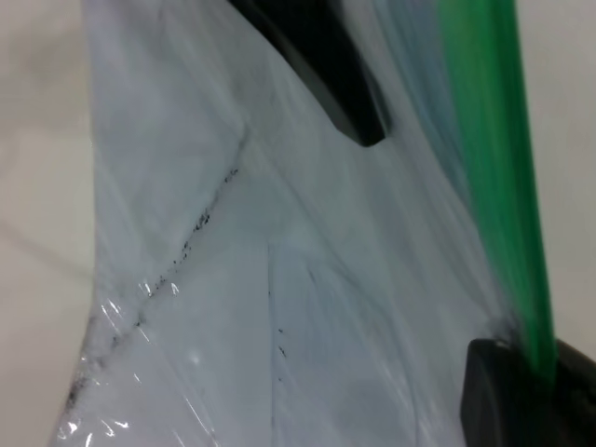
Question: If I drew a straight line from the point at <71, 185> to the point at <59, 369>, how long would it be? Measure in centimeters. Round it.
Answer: 10 cm

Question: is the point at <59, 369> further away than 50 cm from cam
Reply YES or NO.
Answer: NO

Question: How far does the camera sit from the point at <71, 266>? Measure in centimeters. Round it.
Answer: 30 cm

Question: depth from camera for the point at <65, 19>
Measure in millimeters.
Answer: 353 mm

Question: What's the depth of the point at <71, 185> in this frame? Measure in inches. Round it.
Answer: 12 in

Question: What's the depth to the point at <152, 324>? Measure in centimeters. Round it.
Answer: 29 cm

